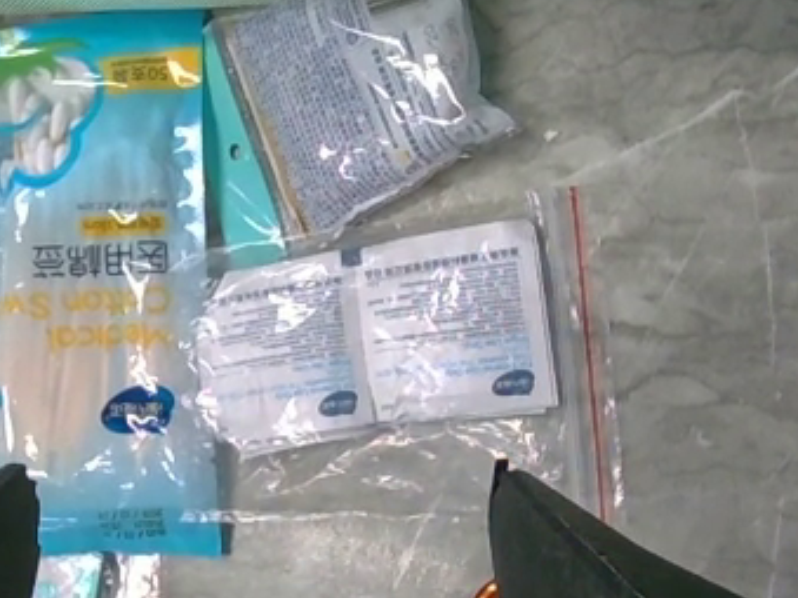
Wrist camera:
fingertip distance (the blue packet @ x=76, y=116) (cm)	18.4
